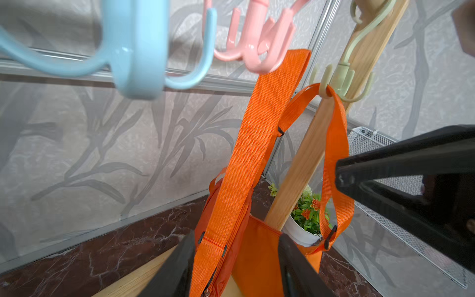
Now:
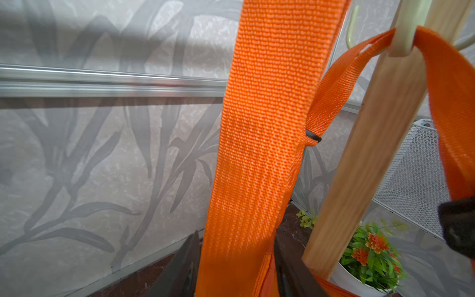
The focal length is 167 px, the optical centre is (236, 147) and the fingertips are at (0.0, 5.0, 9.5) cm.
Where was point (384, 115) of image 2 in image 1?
[323, 124]
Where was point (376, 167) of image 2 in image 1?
[315, 156]
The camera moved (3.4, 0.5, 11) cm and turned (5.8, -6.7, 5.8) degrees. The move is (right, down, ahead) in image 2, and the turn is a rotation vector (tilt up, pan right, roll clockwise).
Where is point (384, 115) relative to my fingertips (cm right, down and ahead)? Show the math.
Match in image 1: (323, 124)
Lens distortion: small
Corrected for the turn = (323, 124) rotated by (-5.8, 6.7, -5.8) degrees = (346, 130)
Shift in x = 346 - 384 = -38 px
Pixels from centre = 346 - 236 = 110 px
Depth = (focal length · move right - pixels from centre · move ahead) / shift = (167 · 3.4 - 110 · 11) / (-38) = (567.8 - 1210) / (-38) = -642.2 / (-38) = 16.9 cm
Right of the camera ≈ 15.1 cm
Down from the camera ≈ -3.1 cm
Offset = (right, down, depth) - fingertips = (15.1, -3.1, 16.9) - (0.0, 5.0, 9.5) = (15.1, -8.1, 7.4) cm
Between the fingers? no
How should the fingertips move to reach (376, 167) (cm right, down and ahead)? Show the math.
Match in image 1: (315, 156)
Lens distortion: small
Corrected for the turn = (315, 156) rotated by (-5.8, 6.7, -5.8) degrees = (343, 165)
Shift in x = 343 - 376 = -33 px
Pixels from centre = 343 - 236 = 107 px
Depth = (focal length · move right - pixels from centre · move ahead) / shift = (167 · 3.4 - 107 · 11) / (-33) = (567.8 - 1177) / (-33) = -609.2 / (-33) = 18.5 cm
Right of the camera ≈ 15.6 cm
Down from the camera ≈ 2.0 cm
Offset = (right, down, depth) - fingertips = (15.6, 2.0, 18.5) - (0.0, 5.0, 9.5) = (15.6, -3.0, 9.0) cm
Between the fingers? no
